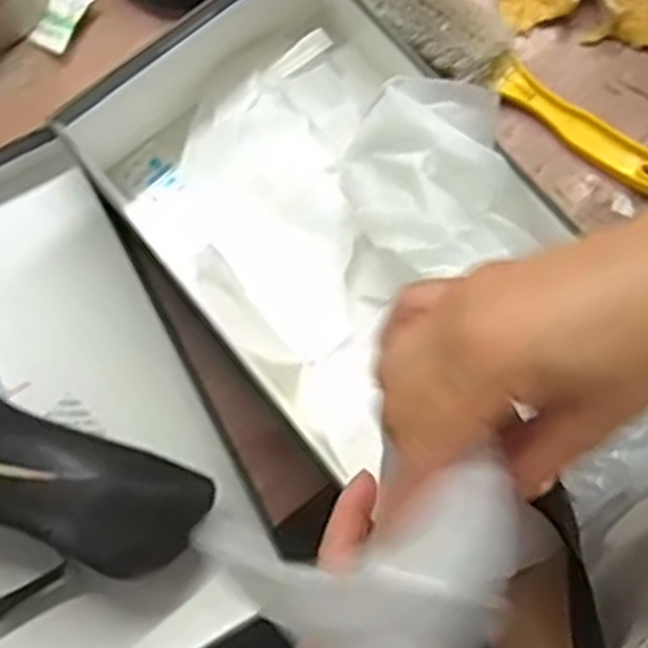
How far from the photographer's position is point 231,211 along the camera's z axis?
54.7 cm

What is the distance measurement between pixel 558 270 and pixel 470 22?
1.026 feet

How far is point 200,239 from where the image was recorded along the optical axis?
0.544 m

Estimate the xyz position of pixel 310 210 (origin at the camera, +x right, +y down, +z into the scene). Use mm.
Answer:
(-7, -68, 545)

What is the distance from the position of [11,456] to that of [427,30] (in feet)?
1.117

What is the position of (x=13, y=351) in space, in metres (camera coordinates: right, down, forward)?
(-0.178, 0.012, 0.573)

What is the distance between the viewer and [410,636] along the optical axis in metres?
0.236

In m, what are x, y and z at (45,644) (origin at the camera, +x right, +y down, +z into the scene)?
(-0.148, 0.170, 0.554)

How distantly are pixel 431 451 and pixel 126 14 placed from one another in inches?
16.62

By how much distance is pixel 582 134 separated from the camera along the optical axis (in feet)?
1.825

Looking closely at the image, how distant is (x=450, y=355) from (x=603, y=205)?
0.309 metres

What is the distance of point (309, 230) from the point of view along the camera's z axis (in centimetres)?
54.3

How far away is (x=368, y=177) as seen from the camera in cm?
50.0

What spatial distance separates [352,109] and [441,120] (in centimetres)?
10.3

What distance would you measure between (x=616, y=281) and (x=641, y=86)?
0.341m

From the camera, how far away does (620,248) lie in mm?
276

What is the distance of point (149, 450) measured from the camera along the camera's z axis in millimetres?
546

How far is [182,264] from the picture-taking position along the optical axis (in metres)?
0.537
